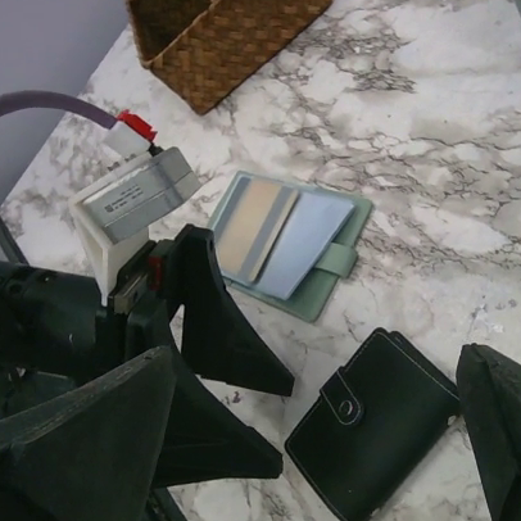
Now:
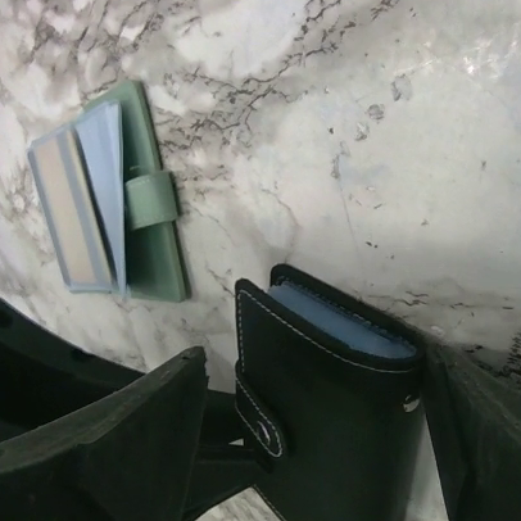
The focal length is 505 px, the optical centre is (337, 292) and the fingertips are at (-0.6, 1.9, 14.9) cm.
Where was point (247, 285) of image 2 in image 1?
[385, 331]
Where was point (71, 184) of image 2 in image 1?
[270, 214]
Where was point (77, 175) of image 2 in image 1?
[281, 213]
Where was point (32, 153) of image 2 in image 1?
[249, 180]
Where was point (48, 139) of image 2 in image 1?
[272, 182]
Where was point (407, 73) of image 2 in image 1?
out of view
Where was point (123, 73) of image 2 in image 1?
[360, 192]
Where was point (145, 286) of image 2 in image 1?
[289, 300]
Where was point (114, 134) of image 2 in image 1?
[342, 217]
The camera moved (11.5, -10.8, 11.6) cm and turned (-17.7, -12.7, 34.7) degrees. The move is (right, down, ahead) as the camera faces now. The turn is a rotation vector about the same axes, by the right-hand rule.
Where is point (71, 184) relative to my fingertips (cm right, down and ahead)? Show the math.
Match in image 1: (270, 214)
Lens distortion: small
With the camera's turn undone = (270, 214) rotated by (17.7, 12.7, -34.7) degrees = (292, 77)
Shift in x = 292 − 71 = 221 px
Pixels from centre = 292 − 337 = -45 px
Depth = (focal length × move right − pixels from centre × move ahead) ÷ shift = (505 × 11.5 − (-45) × 11.6) ÷ 221 = (5807.5 − (-522)) ÷ 221 = 6329.5 ÷ 221 = 28.6 cm
Right of the camera ≈ -15.3 cm
Down from the camera ≈ -6.2 cm
From the fingertips = (right, down, depth) − fingertips = (-15.3, -6.2, 28.6) − (-0.6, 1.9, 14.9) = (-14.7, -8.1, 13.7) cm
Would the fingertips close on that exact spot? no
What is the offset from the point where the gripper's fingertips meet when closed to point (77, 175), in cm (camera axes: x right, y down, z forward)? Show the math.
Match in image 1: (281, 213)
Lens distortion: small
With the camera's turn undone = (281, 213) rotated by (17.7, 12.7, -34.7) degrees = (300, 68)
Shift in x = 300 − 77 = 223 px
Pixels from centre = 300 − 337 = -37 px
Depth = (focal length × move right − pixels from centre × move ahead) ÷ shift = (505 × 11.5 − (-37) × 11.6) ÷ 223 = (5807.5 − (-429.2)) ÷ 223 = 6236.7 ÷ 223 = 28.0 cm
Right of the camera ≈ -14.6 cm
Down from the camera ≈ -6.6 cm
From the fingertips = (right, down, depth) − fingertips = (-14.6, -6.6, 28.0) − (-0.6, 1.9, 14.9) = (-14.0, -8.5, 13.1) cm
Would the fingertips close on that exact spot? no
